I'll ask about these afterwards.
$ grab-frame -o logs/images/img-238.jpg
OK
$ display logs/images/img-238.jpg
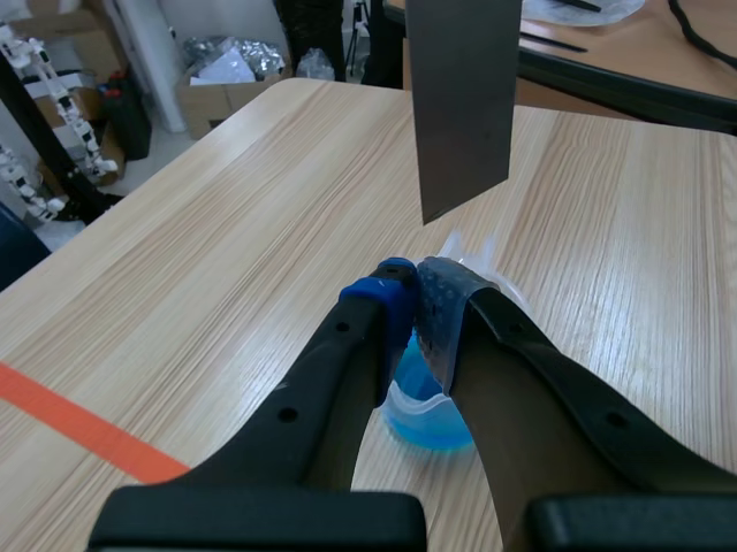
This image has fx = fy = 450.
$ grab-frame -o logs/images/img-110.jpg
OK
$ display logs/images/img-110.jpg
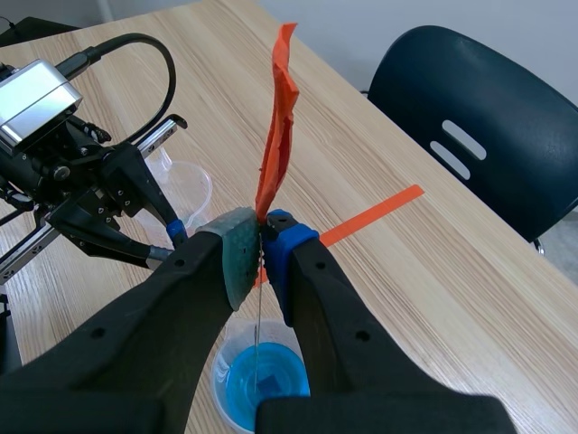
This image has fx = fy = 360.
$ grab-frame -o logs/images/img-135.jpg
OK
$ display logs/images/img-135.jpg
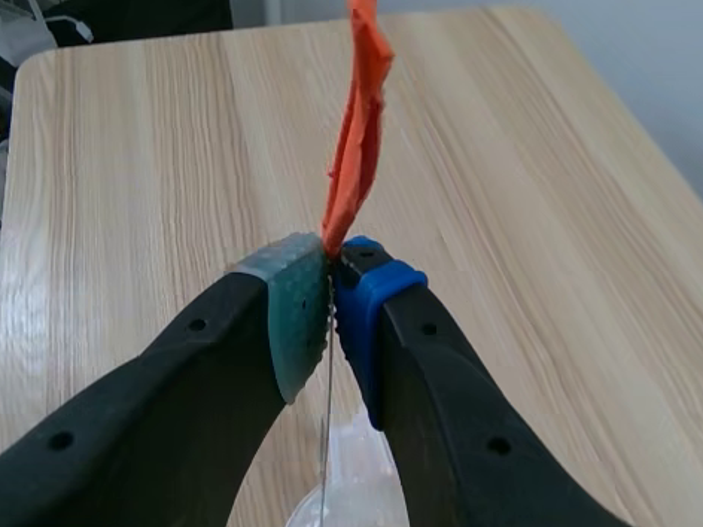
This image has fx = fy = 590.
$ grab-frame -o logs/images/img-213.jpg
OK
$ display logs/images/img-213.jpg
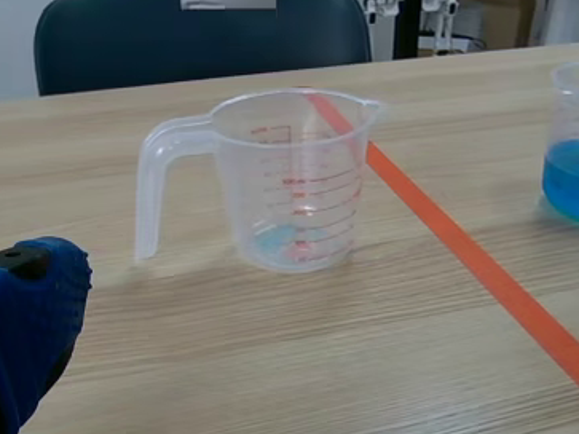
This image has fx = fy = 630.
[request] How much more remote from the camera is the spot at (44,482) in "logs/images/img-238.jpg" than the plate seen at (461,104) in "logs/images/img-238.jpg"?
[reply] 135 mm
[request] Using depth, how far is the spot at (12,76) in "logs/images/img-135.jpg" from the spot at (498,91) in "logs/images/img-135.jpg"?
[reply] 871 mm
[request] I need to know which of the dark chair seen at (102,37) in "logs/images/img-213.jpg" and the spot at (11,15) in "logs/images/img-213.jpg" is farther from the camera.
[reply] The spot at (11,15) in "logs/images/img-213.jpg"
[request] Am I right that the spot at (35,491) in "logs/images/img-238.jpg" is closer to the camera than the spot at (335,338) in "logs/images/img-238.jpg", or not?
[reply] No
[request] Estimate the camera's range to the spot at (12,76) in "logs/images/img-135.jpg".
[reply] 1032 mm
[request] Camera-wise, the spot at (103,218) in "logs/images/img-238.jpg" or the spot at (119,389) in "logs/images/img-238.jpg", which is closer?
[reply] The spot at (119,389) in "logs/images/img-238.jpg"
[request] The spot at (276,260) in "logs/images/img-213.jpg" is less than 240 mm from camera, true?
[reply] No
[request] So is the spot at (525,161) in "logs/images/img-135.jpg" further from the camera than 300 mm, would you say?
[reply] Yes
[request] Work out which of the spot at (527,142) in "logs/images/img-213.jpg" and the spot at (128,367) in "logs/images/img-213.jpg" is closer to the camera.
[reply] The spot at (128,367) in "logs/images/img-213.jpg"
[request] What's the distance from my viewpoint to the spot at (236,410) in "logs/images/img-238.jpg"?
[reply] 310 mm
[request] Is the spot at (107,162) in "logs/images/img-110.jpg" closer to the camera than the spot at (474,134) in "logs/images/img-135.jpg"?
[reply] Yes
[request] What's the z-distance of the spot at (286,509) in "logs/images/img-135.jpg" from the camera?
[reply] 370 mm
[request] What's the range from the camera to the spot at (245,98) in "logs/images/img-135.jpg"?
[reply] 588 mm
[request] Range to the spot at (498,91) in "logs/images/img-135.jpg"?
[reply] 609 mm
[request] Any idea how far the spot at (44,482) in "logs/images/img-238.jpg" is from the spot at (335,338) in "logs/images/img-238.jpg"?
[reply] 303 mm
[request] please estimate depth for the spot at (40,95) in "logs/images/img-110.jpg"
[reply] 203 mm
